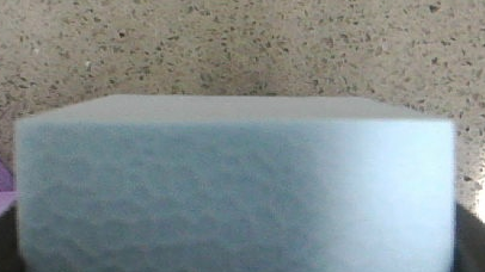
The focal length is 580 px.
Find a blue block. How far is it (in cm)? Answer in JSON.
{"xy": [210, 239], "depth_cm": 8.0}
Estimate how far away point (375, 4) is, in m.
0.239
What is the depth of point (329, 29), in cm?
24.0
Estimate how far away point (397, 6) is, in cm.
23.7
